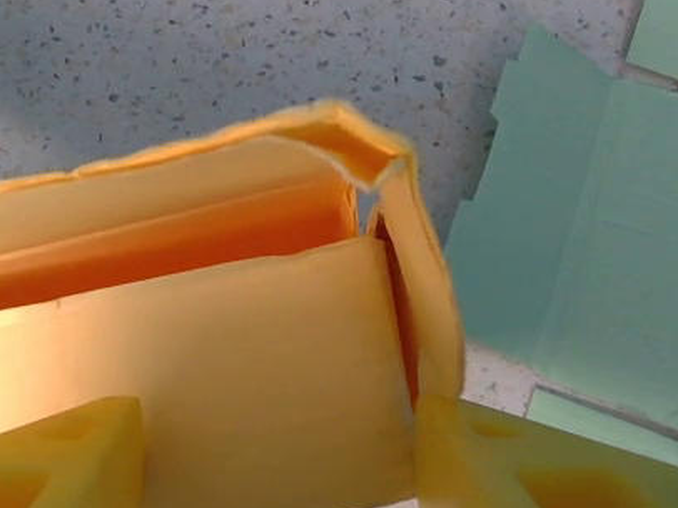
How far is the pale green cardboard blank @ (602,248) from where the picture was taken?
0.195 m
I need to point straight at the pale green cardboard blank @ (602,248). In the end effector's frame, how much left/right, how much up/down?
0.098 m right, 0.030 m down
